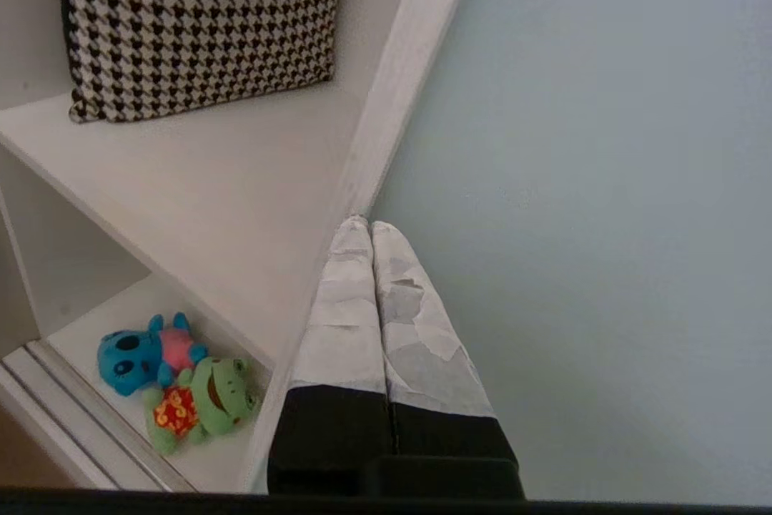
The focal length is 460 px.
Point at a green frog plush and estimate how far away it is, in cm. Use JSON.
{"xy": [194, 410], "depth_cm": 79.2}
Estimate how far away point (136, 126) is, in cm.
59.8
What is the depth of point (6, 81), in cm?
55.1
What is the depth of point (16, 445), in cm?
81.1
